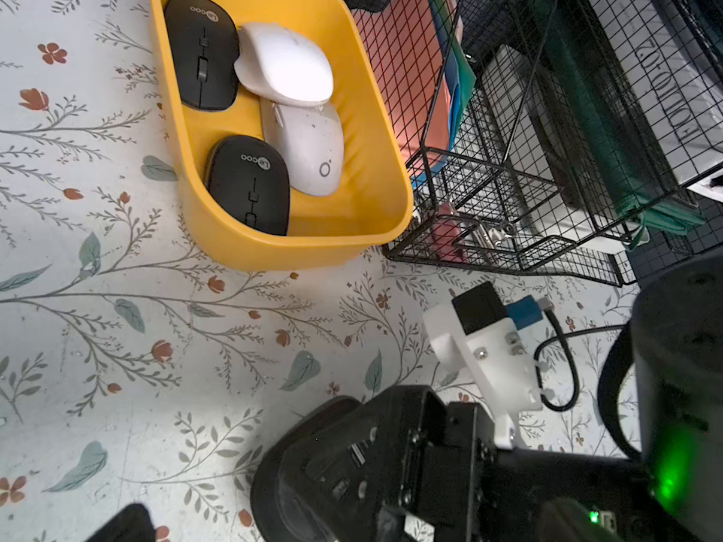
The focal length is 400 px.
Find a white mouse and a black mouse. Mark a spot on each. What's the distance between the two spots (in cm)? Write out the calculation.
White mouse: pixel (283, 67), depth ≈ 27.9 cm
Black mouse: pixel (199, 26), depth ≈ 29.4 cm
Difference across the image ≈ 7.4 cm
Depth difference = 29.4 − 27.9 = 1.5 cm
Straight-line distance = √(difference across the image² + depth difference²) = √(7.4² + 1.5²) = 7.6 cm
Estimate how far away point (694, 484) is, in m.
0.104
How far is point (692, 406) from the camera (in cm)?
9.5
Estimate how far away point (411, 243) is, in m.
0.336
